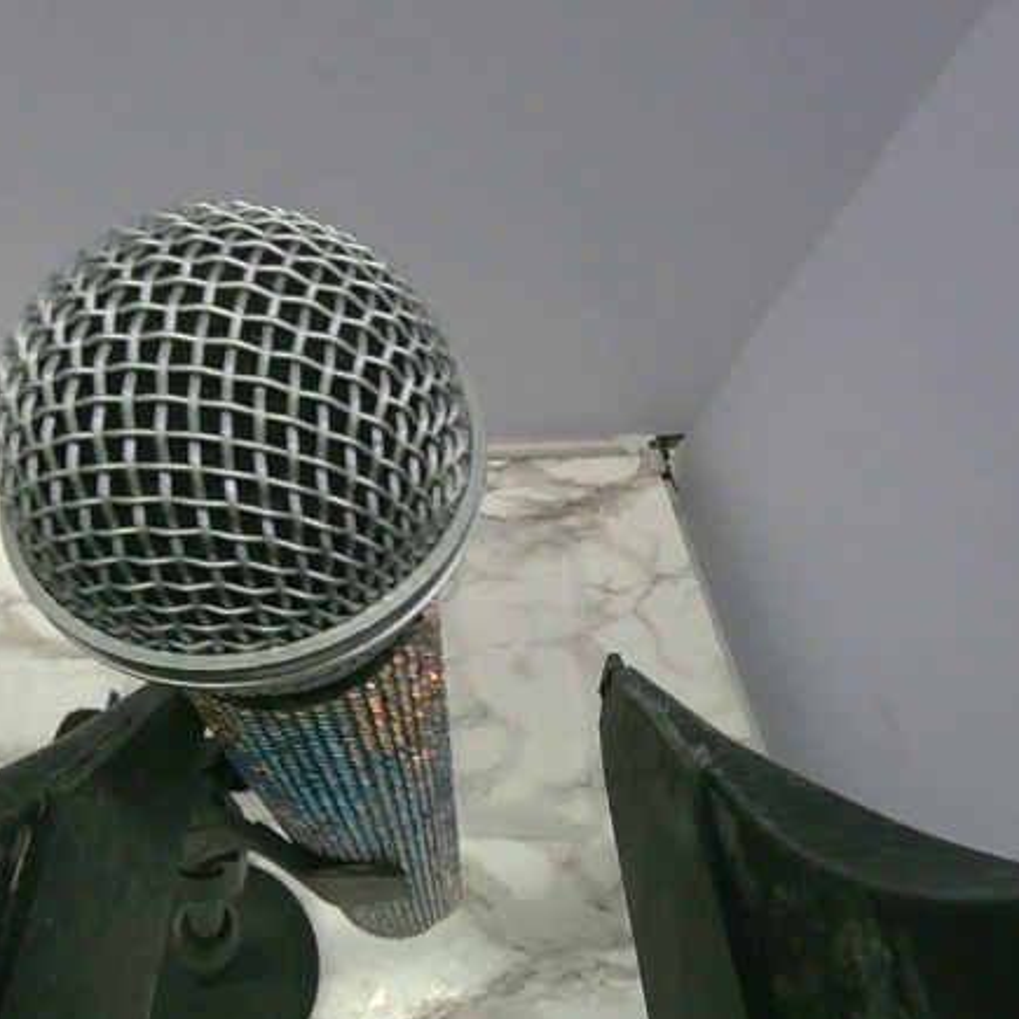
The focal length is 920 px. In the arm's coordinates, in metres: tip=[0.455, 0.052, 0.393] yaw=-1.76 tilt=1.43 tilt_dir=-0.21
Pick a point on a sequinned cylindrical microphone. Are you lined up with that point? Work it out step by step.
Sequinned cylindrical microphone: pixel (240, 450)
Spot straight below the gripper: (399, 688)
Gap right in the image: about -0.025 m
Gap up in the image: about -0.012 m (measured parallel to the ground, though from here the point appears above the landing spot)
Image right, in the arm's axes = (cos(yaw), sin(yaw)) = (cos(-1.76), sin(-1.76)) = (-0.188, -0.982)
Image up, in the arm's axes = (-sin(yaw), cos(yaw)) = (0.982, -0.188)
Move = gap right * image right + gap up * image up = -0.025 * (-0.188, -0.982) + (-0.012) * (0.982, -0.188) = (-0.007, 0.027) m
New position = tip + move = (0.455, 0.052) + (-0.007, 0.027) = (0.448, 0.079) m
Distance to move = sqrt((-0.007)^2 + 0.027^2) = 0.028 m
Lined up (within 0.02 m)? 0.028 >= 0.02, so no
